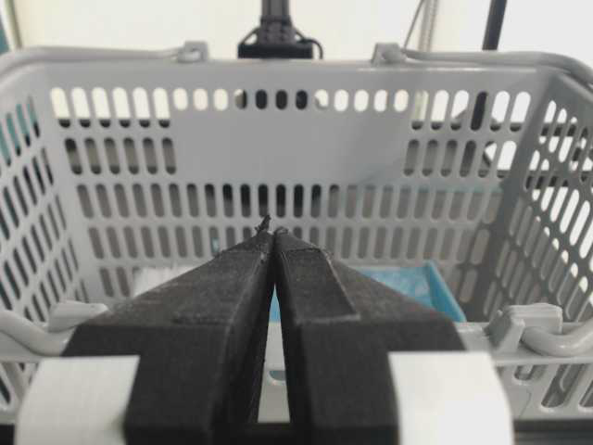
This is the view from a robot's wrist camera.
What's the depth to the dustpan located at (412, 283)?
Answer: 481 mm.
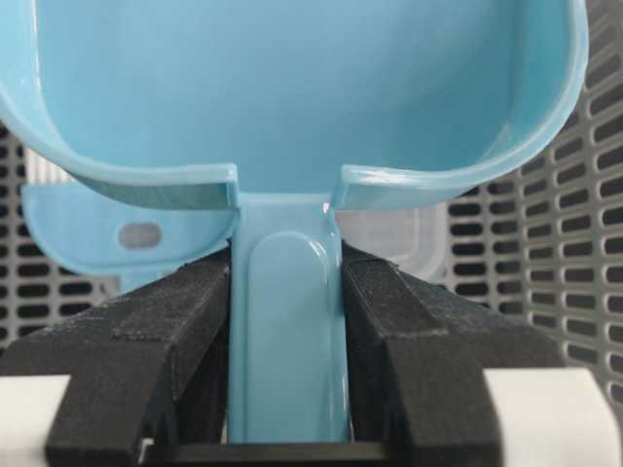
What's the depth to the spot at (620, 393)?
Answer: 326 mm.
